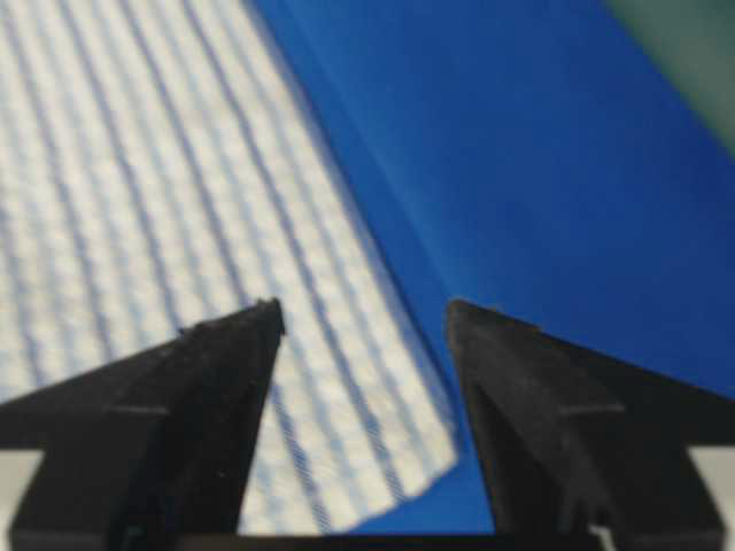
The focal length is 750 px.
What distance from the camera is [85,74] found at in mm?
337

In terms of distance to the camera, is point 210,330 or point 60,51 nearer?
point 210,330

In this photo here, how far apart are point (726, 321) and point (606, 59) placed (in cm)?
12.9

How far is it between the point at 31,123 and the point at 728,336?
0.30m

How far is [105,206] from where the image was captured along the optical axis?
0.31 m

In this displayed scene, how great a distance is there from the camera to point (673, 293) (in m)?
0.29

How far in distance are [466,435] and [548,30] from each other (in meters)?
0.19

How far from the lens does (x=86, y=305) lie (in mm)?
292

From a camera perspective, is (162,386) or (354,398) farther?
(354,398)

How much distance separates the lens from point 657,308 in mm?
288

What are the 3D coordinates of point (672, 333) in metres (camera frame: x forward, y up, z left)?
(0.284, -0.018, -0.118)

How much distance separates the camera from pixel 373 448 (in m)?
0.27

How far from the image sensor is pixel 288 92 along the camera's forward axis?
33.2cm

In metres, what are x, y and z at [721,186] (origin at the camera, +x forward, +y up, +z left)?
(0.307, 0.041, -0.148)

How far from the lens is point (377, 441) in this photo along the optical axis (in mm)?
269

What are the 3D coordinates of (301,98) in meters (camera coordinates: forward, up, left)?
(0.330, 0.083, 0.027)

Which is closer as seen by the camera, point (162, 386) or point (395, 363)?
point (162, 386)

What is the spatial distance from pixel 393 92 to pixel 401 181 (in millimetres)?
46

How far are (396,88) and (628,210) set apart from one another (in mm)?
112

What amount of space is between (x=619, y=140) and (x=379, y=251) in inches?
4.50

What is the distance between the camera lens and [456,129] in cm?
32.2
